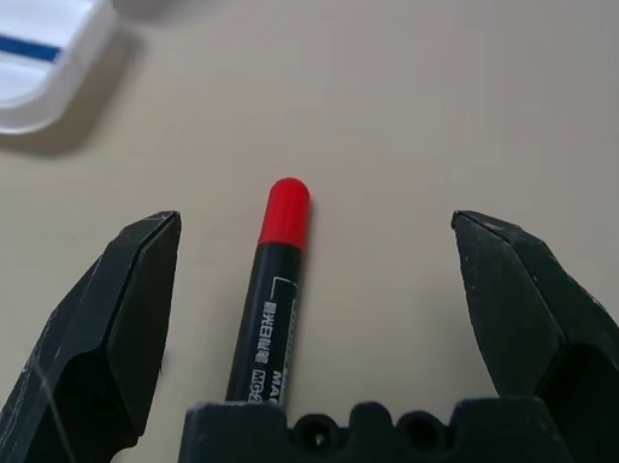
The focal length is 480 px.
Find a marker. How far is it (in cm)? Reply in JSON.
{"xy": [269, 297], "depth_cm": 16.2}
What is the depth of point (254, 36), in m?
0.251
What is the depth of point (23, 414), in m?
0.067
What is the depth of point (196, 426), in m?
0.058
